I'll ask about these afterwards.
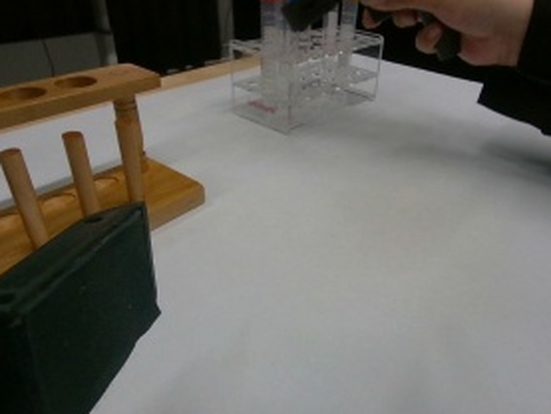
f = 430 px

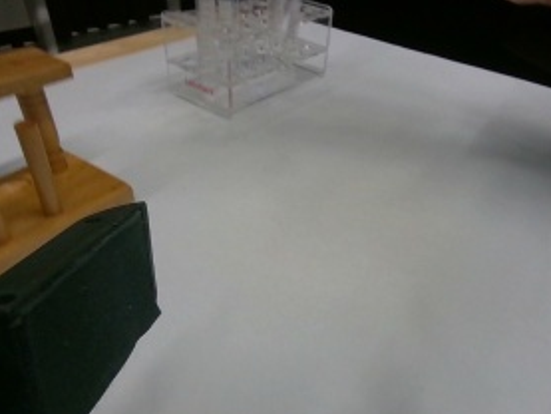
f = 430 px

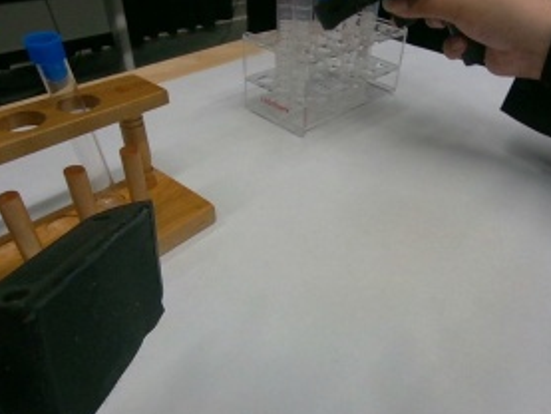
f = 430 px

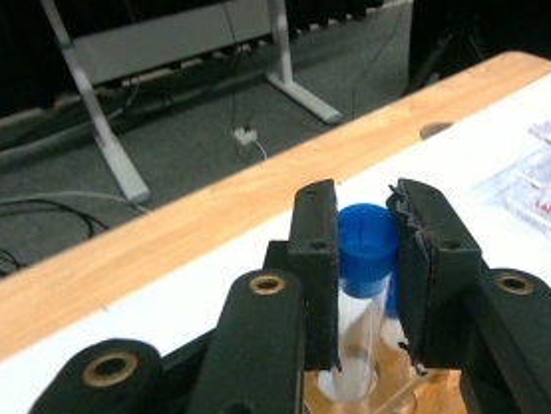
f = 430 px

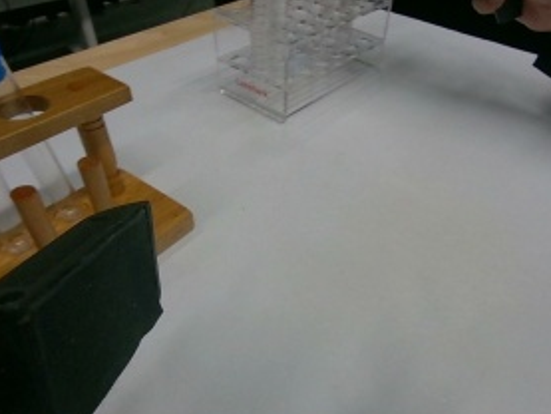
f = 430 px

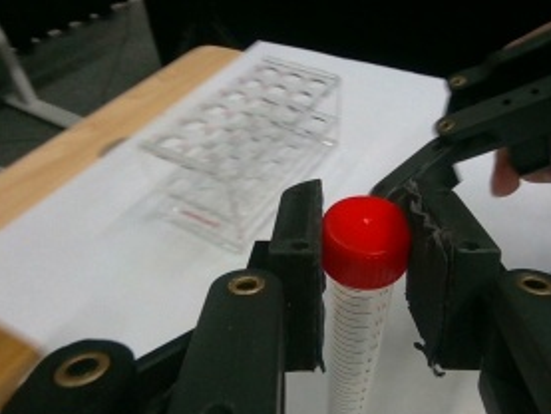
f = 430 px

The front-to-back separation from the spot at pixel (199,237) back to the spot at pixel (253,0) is 37 inches.
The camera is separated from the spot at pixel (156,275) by 13 inches.
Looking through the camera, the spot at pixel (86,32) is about 88 inches away.
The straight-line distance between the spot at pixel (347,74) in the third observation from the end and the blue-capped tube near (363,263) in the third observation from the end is 77 inches.
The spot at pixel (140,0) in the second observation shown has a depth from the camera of 97 inches.
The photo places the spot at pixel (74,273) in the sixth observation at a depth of 13 inches.
